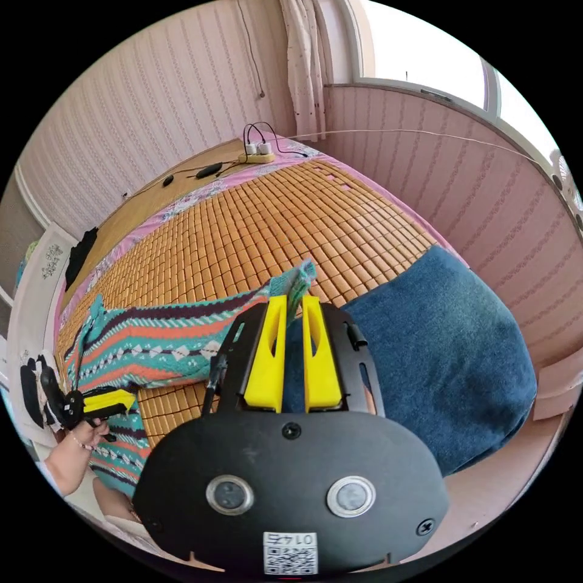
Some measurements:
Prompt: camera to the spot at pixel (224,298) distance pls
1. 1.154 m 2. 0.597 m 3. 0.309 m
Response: 3.

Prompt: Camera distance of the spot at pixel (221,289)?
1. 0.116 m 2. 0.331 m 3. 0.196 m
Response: 2.

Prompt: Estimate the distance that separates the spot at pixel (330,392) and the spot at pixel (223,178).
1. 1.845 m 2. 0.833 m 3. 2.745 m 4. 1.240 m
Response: 2.

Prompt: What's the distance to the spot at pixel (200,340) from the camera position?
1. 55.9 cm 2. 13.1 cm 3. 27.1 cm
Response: 3.

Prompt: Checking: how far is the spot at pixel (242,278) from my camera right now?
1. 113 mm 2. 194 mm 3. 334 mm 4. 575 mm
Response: 3.

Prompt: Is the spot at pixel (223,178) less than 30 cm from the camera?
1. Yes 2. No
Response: 2.

